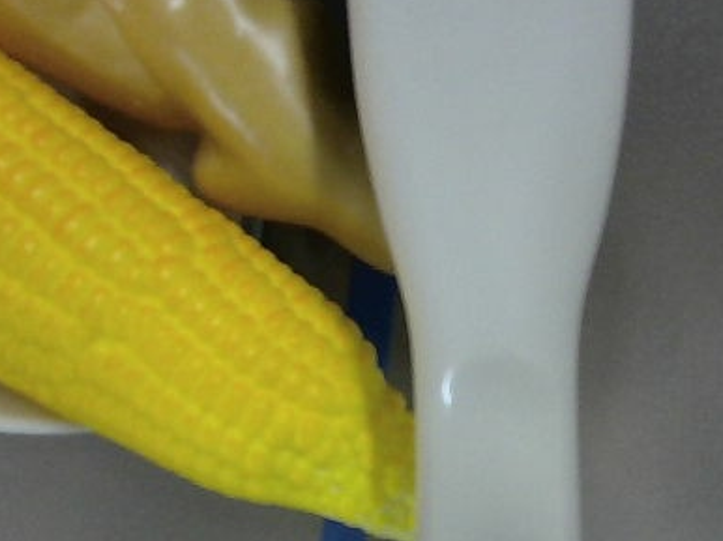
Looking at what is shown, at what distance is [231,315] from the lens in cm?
14.8

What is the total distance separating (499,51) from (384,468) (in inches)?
3.07

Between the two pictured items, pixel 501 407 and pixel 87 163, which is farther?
pixel 87 163

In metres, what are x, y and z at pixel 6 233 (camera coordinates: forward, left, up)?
(0.146, 0.058, 0.006)

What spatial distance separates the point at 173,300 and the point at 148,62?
4.0 centimetres

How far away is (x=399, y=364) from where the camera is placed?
0.185 meters

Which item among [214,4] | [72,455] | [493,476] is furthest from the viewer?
[72,455]

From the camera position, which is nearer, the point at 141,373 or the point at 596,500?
the point at 141,373

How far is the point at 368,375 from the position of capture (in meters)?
0.154

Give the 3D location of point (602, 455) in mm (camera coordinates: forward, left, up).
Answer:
(177, -50, -39)

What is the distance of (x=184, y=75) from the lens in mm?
145

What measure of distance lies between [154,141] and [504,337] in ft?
0.275

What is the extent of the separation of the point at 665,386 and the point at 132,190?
11.0cm

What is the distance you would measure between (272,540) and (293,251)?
0.064 metres

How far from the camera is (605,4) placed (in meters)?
0.111

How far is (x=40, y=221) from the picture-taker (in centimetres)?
14.6

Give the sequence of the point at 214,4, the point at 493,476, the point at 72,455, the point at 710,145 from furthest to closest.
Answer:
the point at 72,455 > the point at 710,145 > the point at 214,4 > the point at 493,476

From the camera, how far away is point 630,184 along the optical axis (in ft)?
0.549

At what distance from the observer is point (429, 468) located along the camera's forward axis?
0.114m

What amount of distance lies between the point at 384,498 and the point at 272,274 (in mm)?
45

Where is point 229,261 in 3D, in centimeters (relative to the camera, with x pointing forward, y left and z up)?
(15.2, 2.3, 0.2)

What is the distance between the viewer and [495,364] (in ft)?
0.370
